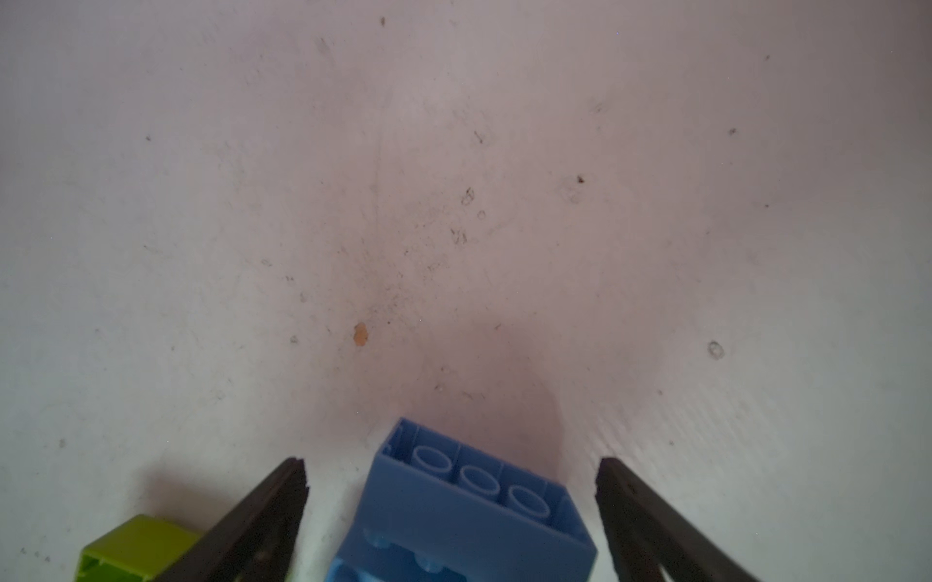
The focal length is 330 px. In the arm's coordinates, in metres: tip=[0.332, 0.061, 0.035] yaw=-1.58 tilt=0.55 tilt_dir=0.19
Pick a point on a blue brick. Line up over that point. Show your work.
Blue brick: pixel (457, 516)
Spot straight below the gripper: (445, 468)
Error right in the picture ≈ 0.004 m
Error up in the picture ≈ -0.010 m
Picture right, in the arm's axes = (cos(yaw), sin(yaw)) = (cos(-1.58), sin(-1.58)) = (-0.009, -1.000)
Picture up, in the arm's axes = (-sin(yaw), cos(yaw)) = (1.000, -0.009)
Move = error right × picture right + error up × picture up = 0.004 × (-0.009, -1.000) + (-0.010) × (1.000, -0.009) = (-0.010, -0.004) m
Goal = tip + move = (0.332, 0.061) + (-0.010, -0.004) = (0.322, 0.057) m
Length of the move = √((-0.010)² + (-0.004)²) = 0.011 m
Lined up to begin with (within 0.02 m)? 0.011 < 0.02, so yes
